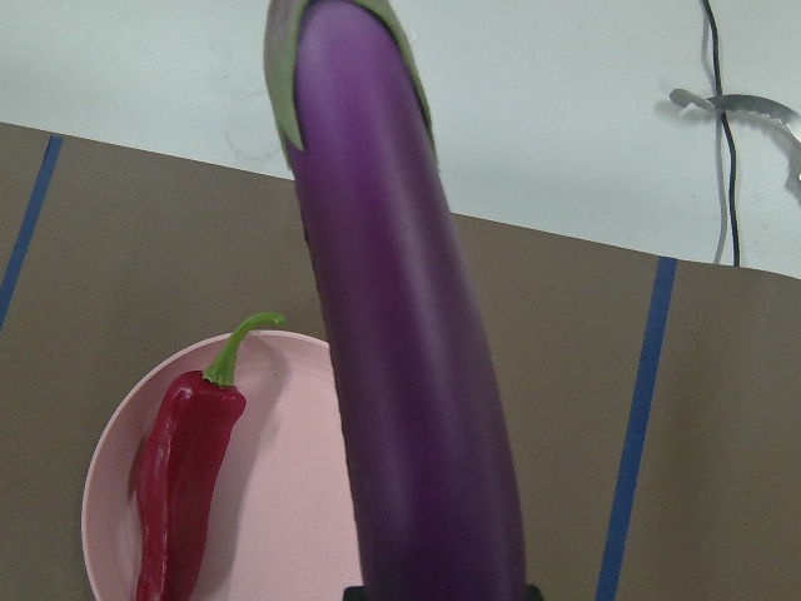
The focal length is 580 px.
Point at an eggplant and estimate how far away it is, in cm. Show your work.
Location: (401, 374)
Edge pixels: (323, 314), (470, 285)
Size in pixels = sqrt((470 - 323)^2 + (314 - 285)^2) = 150 px
Real size ≈ 2.8 cm
Distance = focal length * real size / size in pixels = 580 * 2.8 / 150 = 10.8 cm
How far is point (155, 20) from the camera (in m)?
0.514
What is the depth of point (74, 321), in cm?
37.6
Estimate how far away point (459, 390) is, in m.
0.103
